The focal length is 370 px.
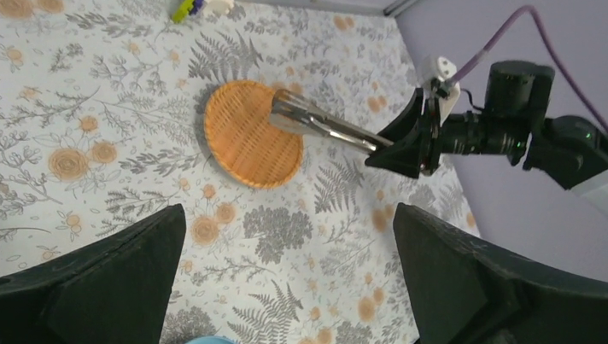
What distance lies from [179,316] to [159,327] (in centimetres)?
36.5

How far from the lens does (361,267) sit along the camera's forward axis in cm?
66.5

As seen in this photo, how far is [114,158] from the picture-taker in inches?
17.60

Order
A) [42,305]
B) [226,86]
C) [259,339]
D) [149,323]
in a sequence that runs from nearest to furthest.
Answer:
[42,305], [149,323], [259,339], [226,86]

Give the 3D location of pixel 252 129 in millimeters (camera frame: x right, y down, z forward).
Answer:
(-83, -68, 583)

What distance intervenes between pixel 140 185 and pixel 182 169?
6.1 cm

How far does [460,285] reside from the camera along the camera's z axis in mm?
92

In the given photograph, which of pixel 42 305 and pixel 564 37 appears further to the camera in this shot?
pixel 564 37

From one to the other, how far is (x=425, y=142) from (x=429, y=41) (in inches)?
24.26

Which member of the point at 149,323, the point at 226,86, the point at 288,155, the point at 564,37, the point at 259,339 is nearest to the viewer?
the point at 149,323

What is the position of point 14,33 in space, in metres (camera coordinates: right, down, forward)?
(-0.337, -0.161, 0.413)

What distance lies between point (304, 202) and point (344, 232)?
0.327ft

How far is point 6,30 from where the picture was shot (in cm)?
40.9

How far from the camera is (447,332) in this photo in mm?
101

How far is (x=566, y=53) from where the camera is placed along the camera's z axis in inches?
30.57

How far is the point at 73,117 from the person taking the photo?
430 millimetres

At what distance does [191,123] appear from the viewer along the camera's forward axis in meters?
0.529

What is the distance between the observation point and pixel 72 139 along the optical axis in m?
0.423

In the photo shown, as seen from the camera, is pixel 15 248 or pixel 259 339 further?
pixel 259 339

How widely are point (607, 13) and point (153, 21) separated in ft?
2.759

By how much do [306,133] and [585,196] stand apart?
35.6 centimetres

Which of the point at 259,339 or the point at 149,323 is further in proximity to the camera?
the point at 259,339

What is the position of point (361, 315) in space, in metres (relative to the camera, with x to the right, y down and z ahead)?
(0.099, 0.246, 0.634)
